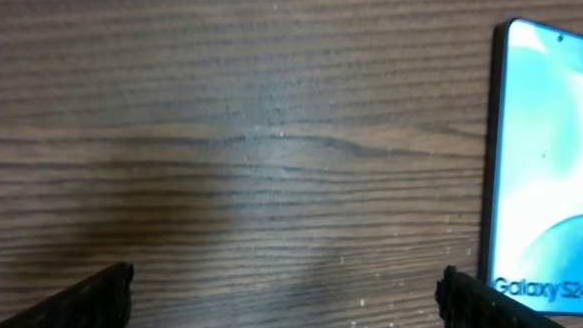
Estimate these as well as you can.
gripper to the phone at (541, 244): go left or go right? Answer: Easy: right.
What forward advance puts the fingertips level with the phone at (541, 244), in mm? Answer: About 66 mm, forward only.
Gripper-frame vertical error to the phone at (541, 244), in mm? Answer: Move the gripper 38 mm down.
